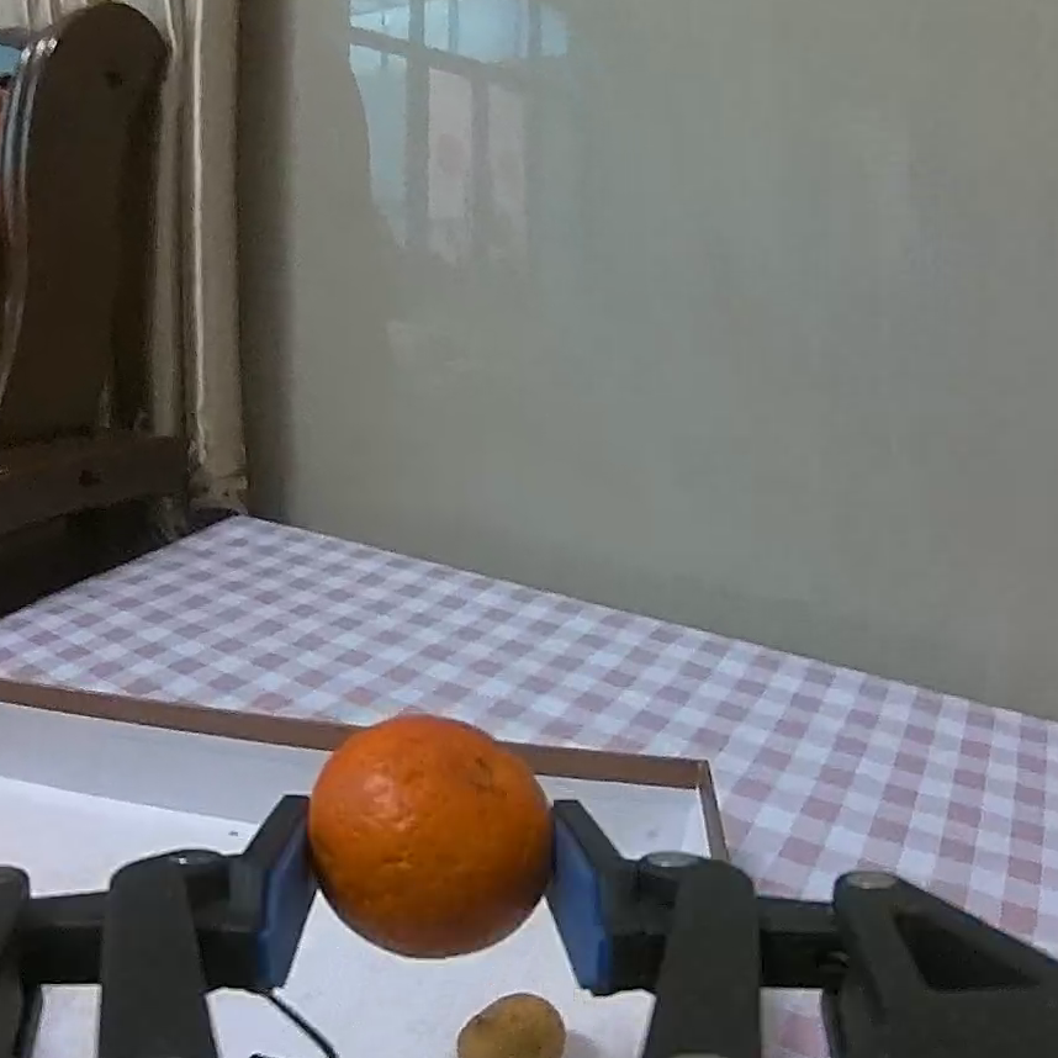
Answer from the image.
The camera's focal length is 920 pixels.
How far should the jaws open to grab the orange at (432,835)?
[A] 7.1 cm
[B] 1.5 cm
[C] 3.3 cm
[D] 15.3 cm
C
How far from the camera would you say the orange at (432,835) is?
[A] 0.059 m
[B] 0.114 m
B
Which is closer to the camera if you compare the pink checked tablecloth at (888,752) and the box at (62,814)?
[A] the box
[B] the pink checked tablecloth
A
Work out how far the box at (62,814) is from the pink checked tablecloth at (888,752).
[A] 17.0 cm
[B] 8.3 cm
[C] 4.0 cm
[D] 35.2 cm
D
